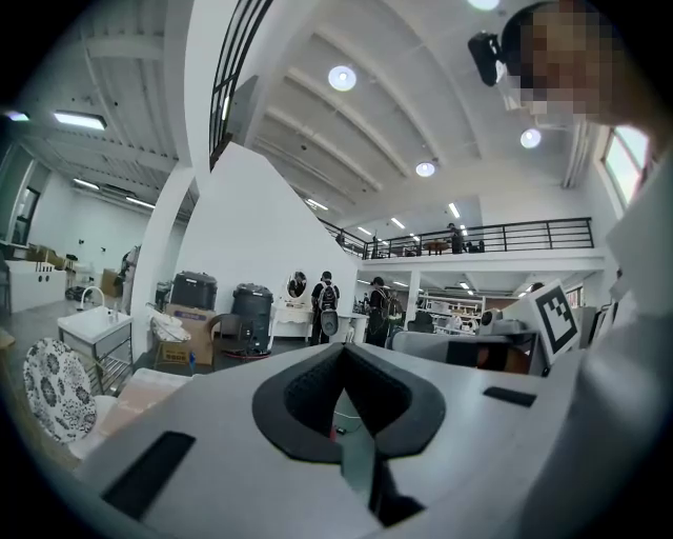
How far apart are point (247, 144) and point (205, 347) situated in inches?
220.53

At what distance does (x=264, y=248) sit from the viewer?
106.69 inches

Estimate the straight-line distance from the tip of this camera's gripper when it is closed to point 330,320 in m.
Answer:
2.835

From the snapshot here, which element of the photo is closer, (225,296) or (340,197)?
(225,296)

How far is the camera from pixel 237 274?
2397 millimetres

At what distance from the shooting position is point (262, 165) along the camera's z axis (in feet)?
8.519

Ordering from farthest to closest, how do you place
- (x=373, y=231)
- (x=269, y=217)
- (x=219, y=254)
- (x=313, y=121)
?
(x=373, y=231) → (x=313, y=121) → (x=269, y=217) → (x=219, y=254)

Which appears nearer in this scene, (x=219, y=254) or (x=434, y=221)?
(x=219, y=254)

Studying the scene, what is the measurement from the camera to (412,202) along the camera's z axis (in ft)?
18.915

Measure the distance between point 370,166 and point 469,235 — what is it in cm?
436.7

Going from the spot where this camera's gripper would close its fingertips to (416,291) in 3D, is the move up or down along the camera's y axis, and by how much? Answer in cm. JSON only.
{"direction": "down", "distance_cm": 68.3}

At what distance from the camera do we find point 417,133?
3671mm

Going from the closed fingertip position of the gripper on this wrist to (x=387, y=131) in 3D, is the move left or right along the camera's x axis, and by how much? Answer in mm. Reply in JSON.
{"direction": "right", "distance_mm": 1475}

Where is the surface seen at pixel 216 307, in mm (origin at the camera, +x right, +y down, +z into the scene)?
(-1990, 647, 2145)

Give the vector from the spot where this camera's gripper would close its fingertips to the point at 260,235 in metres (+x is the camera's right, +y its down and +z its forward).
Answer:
(-1.434, -0.639, 2.542)

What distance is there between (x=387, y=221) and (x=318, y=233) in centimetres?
535.3

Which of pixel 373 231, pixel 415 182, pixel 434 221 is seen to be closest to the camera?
pixel 415 182

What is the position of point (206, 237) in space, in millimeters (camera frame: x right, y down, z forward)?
(-2106, -483, 2065)

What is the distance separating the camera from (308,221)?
334.3cm

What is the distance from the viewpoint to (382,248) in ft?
22.250

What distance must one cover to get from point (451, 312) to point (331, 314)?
137.73 inches

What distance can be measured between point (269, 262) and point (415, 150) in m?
5.671

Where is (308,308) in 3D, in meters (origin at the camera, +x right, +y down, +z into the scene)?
(-0.650, 0.865, 3.240)

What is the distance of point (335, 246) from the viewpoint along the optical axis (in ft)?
12.778

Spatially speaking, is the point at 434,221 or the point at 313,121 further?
the point at 434,221

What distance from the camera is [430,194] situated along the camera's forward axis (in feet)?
17.092

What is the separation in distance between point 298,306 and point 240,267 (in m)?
1.340
